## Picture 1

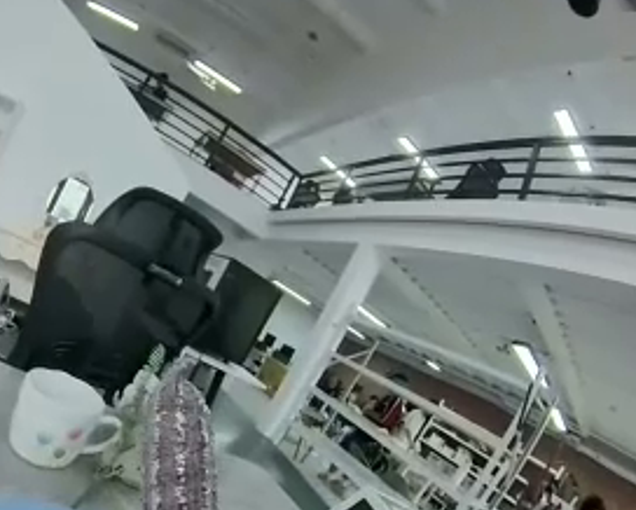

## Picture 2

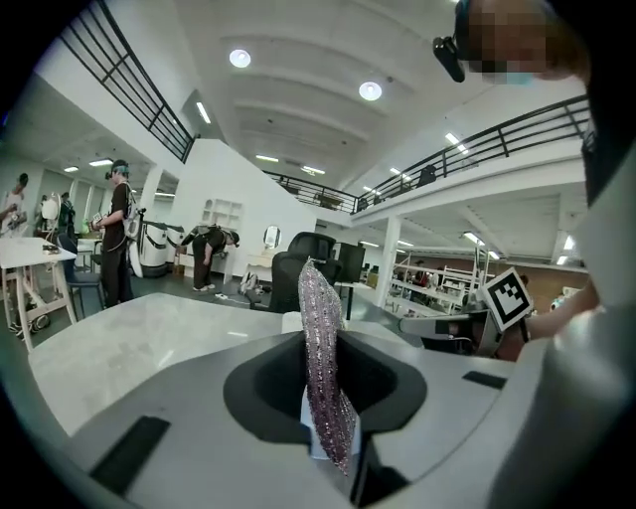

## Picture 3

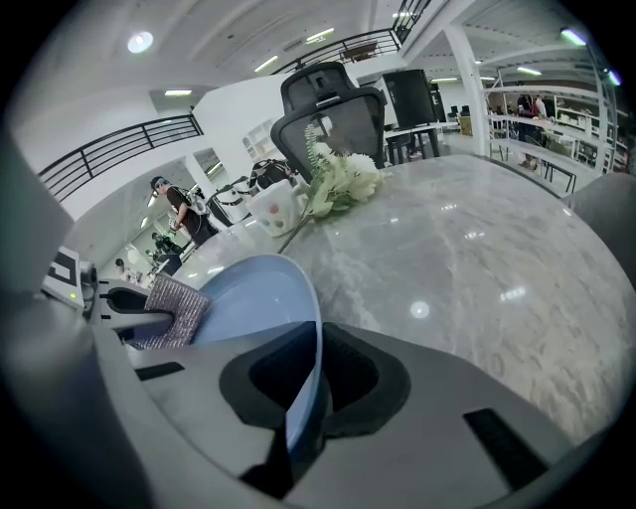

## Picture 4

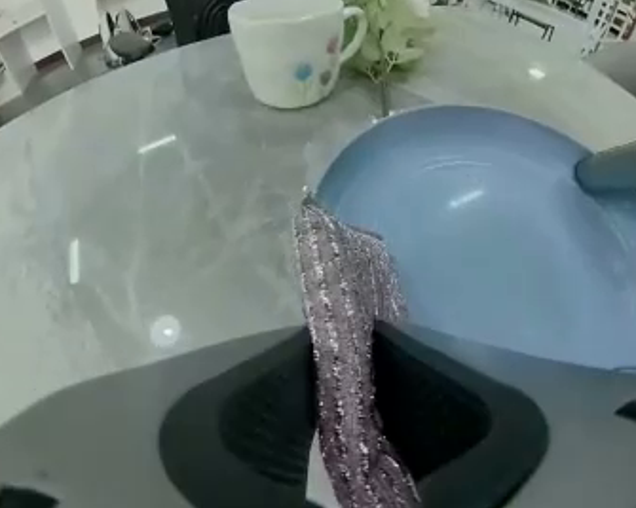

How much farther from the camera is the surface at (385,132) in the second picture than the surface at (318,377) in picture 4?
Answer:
3.44 m.
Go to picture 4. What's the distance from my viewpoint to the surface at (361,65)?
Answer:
Approx. 0.25 m.
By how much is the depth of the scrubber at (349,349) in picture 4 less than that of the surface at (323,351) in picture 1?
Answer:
3.45 m.
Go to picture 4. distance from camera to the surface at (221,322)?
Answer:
Approx. 0.16 m.
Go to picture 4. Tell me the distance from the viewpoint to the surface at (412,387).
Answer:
Approx. 0.08 m.
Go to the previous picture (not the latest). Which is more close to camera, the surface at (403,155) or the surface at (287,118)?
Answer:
The surface at (287,118).
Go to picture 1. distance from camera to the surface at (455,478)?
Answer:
Approx. 2.54 m.
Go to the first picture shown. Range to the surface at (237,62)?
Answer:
Approx. 5.46 m.
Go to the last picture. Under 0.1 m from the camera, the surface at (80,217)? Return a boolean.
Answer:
False
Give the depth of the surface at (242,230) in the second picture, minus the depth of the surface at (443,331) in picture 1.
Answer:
-1.55 m.
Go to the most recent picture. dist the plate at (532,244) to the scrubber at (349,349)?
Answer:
Approx. 0.16 m.
